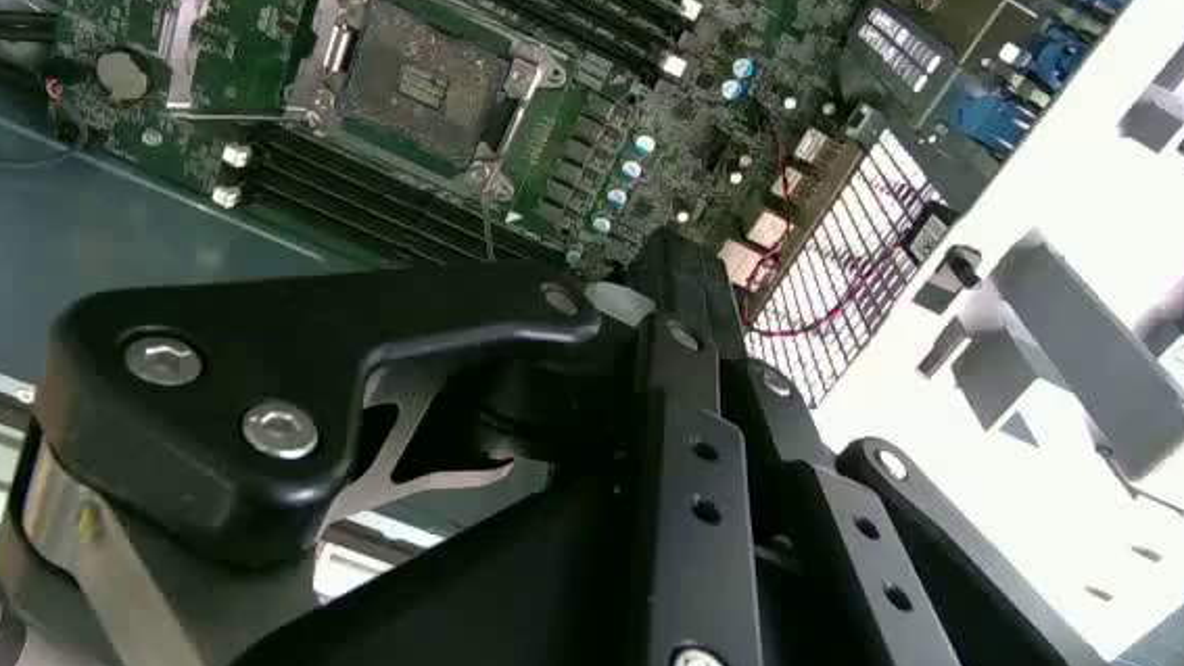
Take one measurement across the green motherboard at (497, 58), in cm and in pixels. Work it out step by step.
Real span ~ 31.7 cm
Edges: (59, 58), (836, 58)
Apparent span = 836 - 59 = 777 px
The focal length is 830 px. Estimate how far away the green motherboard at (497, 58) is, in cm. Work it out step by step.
Depth = focal length * real span / apparent span = 830 * 31.7 / 777 = 33.9 cm
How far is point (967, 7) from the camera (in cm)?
23.2
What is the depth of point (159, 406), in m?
0.069
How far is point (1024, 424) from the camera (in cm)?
41.1
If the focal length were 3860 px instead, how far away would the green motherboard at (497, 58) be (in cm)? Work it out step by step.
Depth = focal length * real span / apparent span = 3860 * 31.7 / 777 = 157.5 cm
